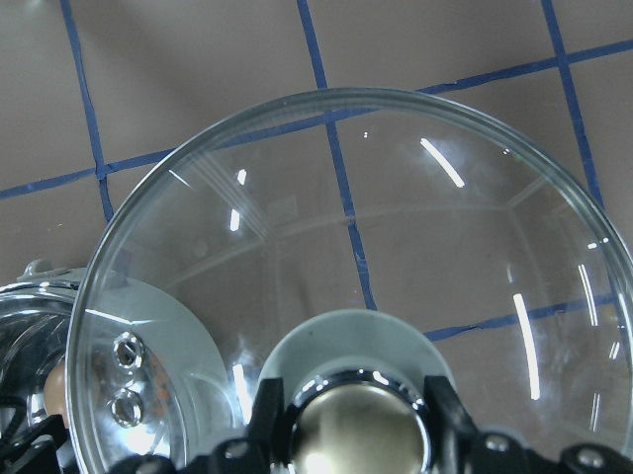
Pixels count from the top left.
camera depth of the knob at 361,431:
5in
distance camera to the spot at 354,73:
18in
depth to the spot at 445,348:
18in
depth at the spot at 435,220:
18in
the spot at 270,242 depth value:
18in
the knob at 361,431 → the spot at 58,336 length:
15in
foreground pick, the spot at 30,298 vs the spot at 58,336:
the spot at 30,298
